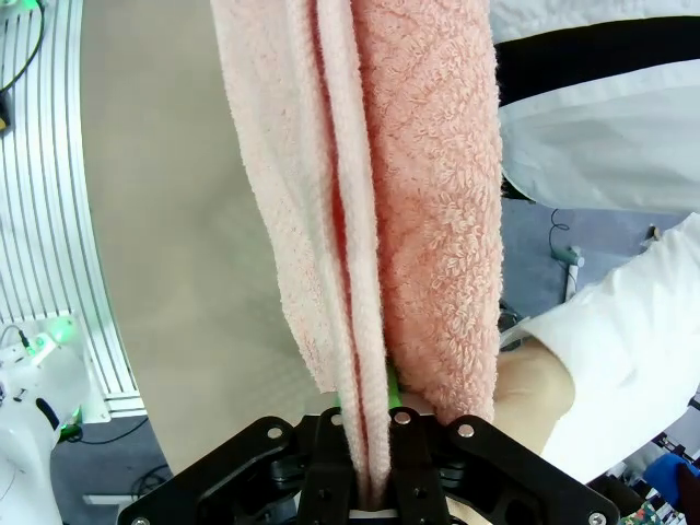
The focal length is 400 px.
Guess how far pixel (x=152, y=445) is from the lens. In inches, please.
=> Around 61.0in.
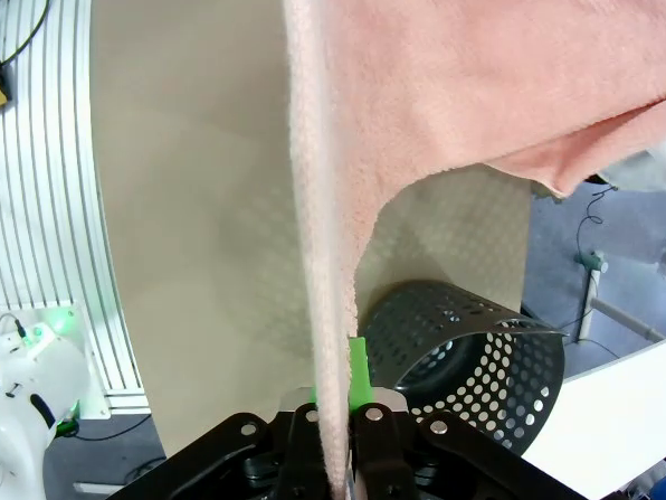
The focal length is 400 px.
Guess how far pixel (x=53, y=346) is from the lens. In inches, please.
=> Around 22.3in.
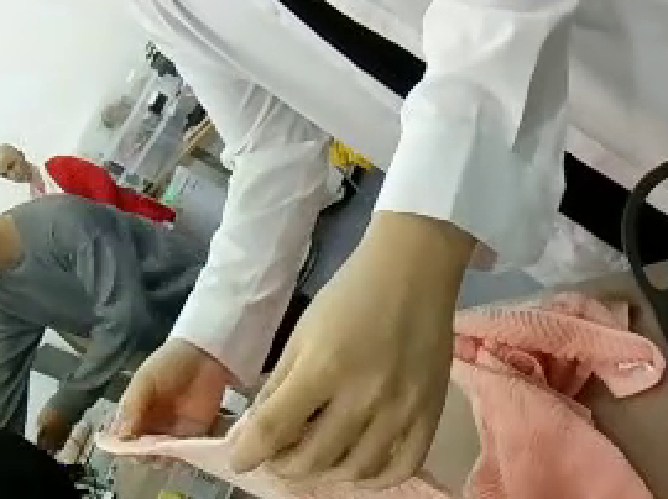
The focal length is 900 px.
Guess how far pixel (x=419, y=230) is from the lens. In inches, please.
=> Around 20.0in.
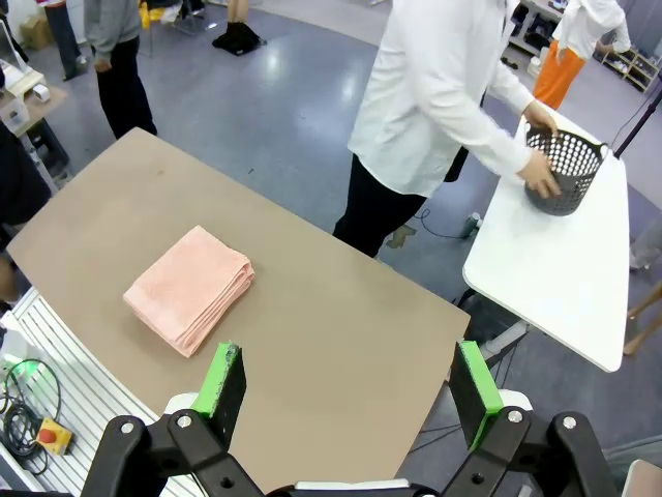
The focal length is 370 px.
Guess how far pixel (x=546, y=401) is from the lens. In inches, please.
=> Around 63.5in.
